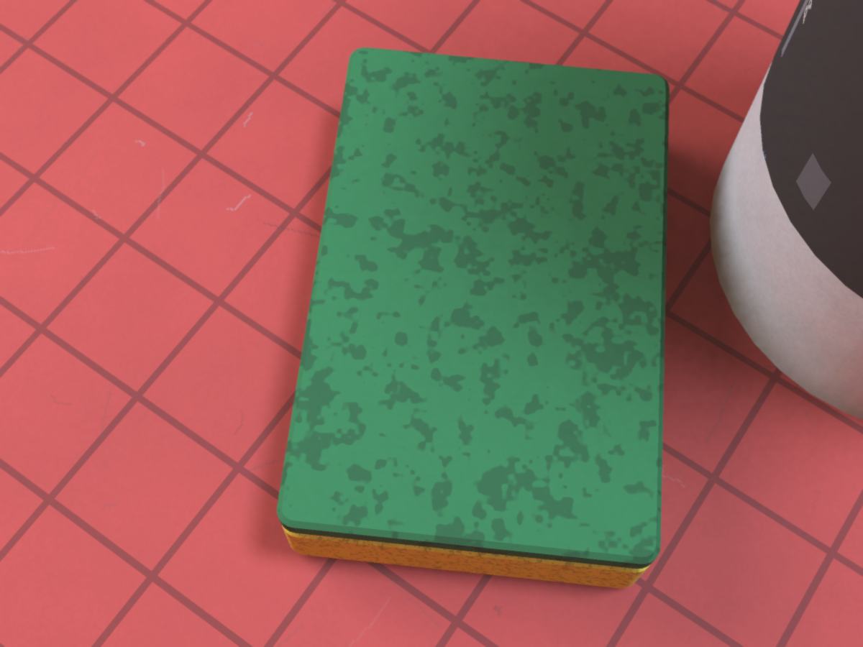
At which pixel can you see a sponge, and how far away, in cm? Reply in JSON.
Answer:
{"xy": [487, 323], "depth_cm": 21.5}

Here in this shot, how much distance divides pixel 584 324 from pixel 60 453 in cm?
10.7

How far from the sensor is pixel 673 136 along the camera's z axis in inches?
10.30

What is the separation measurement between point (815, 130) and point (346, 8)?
0.128 meters

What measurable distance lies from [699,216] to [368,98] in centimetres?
7.8

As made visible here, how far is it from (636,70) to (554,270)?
2.93 inches

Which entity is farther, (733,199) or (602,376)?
(733,199)

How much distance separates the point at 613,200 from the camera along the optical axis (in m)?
0.226

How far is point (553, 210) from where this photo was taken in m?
0.225

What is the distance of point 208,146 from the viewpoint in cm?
25.9

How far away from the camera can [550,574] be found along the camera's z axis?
21.3cm

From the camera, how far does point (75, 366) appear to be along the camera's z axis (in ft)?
0.775

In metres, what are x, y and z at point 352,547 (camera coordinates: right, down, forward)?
(-0.014, 0.041, 0.209)

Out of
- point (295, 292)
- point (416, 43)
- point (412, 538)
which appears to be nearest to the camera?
point (412, 538)

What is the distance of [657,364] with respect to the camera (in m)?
0.212

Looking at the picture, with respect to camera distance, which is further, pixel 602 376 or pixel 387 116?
pixel 387 116

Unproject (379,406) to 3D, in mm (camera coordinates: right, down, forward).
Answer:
(-9, 15, 208)

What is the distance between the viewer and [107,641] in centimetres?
21.4
